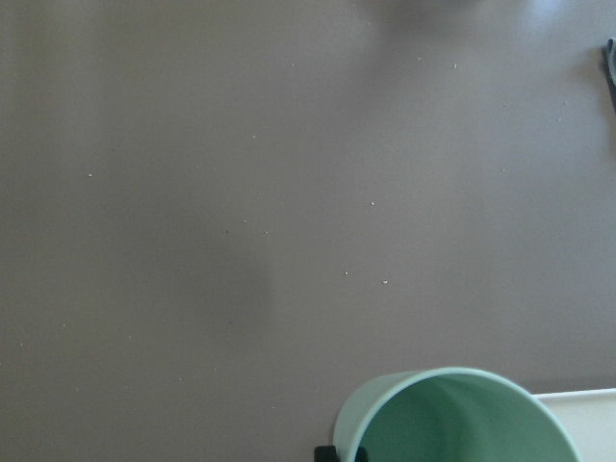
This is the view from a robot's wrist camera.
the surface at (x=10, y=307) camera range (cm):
28
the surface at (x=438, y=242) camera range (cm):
36
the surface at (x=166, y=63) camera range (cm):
33
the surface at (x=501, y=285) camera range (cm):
36
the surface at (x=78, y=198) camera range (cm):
30
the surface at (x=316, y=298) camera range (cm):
33
